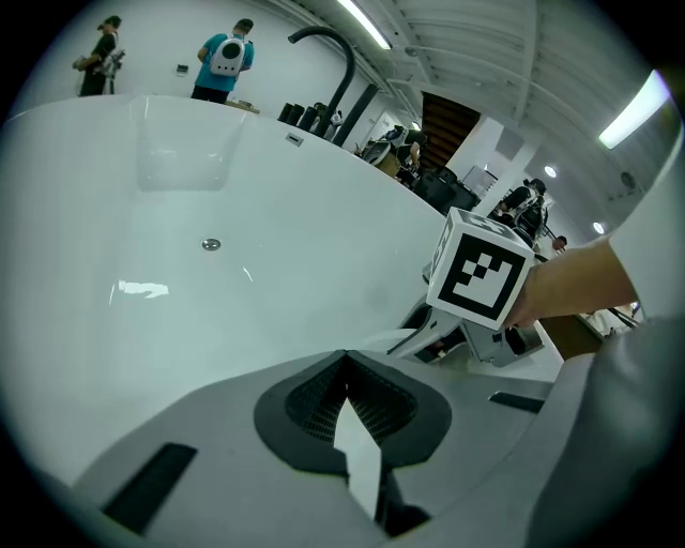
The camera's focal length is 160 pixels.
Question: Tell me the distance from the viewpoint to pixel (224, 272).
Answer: I'd say 44.9 cm.

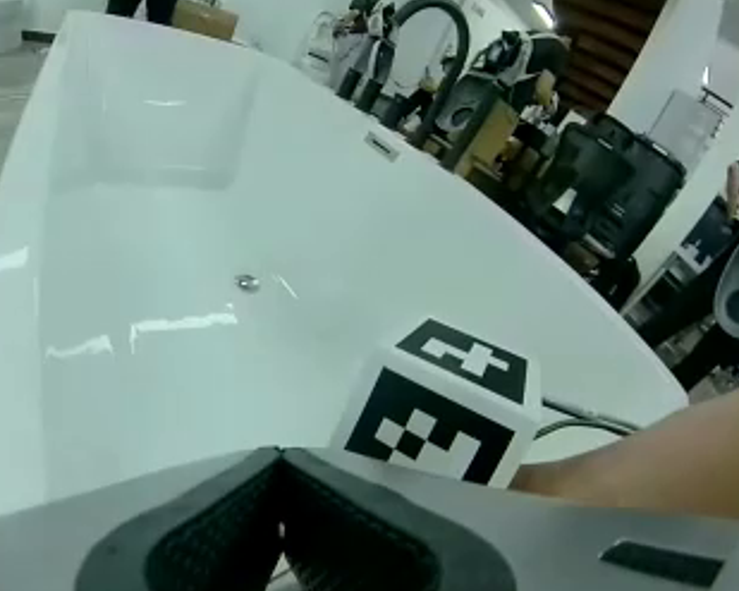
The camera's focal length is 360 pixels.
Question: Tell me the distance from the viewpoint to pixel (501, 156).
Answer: I'd say 272.7 cm.

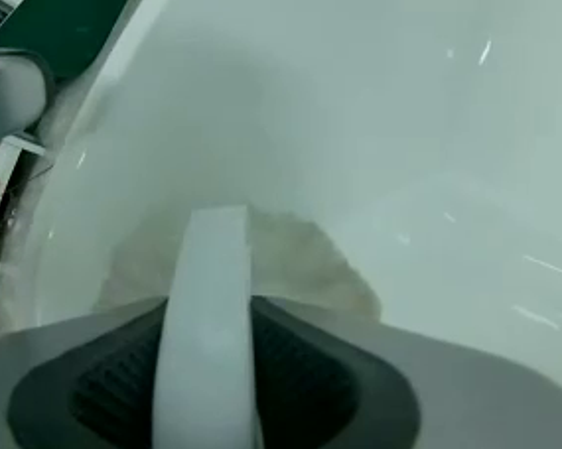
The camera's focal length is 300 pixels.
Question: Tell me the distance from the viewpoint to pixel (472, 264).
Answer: I'd say 39.2 cm.

